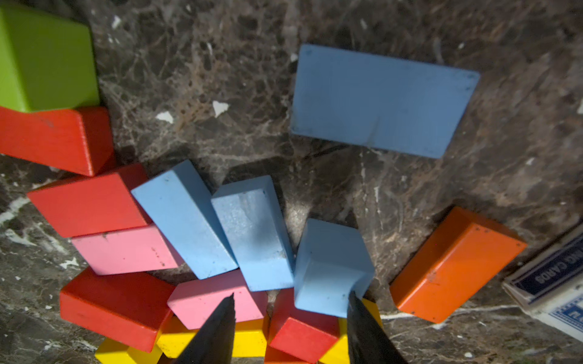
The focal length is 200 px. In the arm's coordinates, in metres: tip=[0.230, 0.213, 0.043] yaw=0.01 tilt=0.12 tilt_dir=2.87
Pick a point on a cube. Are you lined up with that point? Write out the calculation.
Cube: at (331, 268)
Where the gripper would land: (292, 284)
Gap right in the picture ~ 0.017 m
Gap up in the picture ~ 0.020 m
Picture right, in the arm's axes = (cos(yaw), sin(yaw)) = (cos(0.01), sin(0.01)) = (1.000, 0.010)
Picture up, in the arm's axes = (-sin(yaw), cos(yaw)) = (-0.010, 1.000)
Move = gap right * picture right + gap up * picture up = 0.017 * (1.000, 0.010) + 0.020 * (-0.010, 1.000) = (0.017, 0.020) m
Goal = tip + move = (0.230, 0.213) + (0.017, 0.020) = (0.247, 0.233) m
Distance to move = sqrt(0.017**2 + 0.020**2) = 0.026 m
Lined up (within 0.02 m)? 0.026 >= 0.02, so no
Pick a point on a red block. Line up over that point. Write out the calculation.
Red block: at (303, 330)
Where the gripper would land: (292, 284)
Gap right in the picture ~ 0.007 m
Gap up in the picture ~ -0.024 m
Picture right, in the arm's axes = (cos(yaw), sin(yaw)) = (cos(0.01), sin(0.01)) = (1.000, 0.010)
Picture up, in the arm's axes = (-sin(yaw), cos(yaw)) = (-0.010, 1.000)
Move = gap right * picture right + gap up * picture up = 0.007 * (1.000, 0.010) + (-0.024) * (-0.010, 1.000) = (0.007, -0.024) m
Goal = tip + move = (0.230, 0.213) + (0.007, -0.024) = (0.237, 0.189) m
Distance to move = sqrt(0.007**2 + (-0.024)**2) = 0.025 m
Already lined up (within 0.02 m)? 0.025 >= 0.02, so no
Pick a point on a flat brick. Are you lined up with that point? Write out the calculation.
Flat brick: at (381, 100)
Where the gripper would land: (292, 284)
Gap right in the picture ~ 0.031 m
Gap up in the picture ~ 0.082 m
Picture right, in the arm's axes = (cos(yaw), sin(yaw)) = (cos(0.01), sin(0.01)) = (1.000, 0.010)
Picture up, in the arm's axes = (-sin(yaw), cos(yaw)) = (-0.010, 1.000)
Move = gap right * picture right + gap up * picture up = 0.031 * (1.000, 0.010) + 0.082 * (-0.010, 1.000) = (0.030, 0.082) m
Goal = tip + move = (0.230, 0.213) + (0.030, 0.082) = (0.260, 0.295) m
Distance to move = sqrt(0.030**2 + 0.082**2) = 0.087 m
Lined up (within 0.02 m)? 0.087 >= 0.02, so no
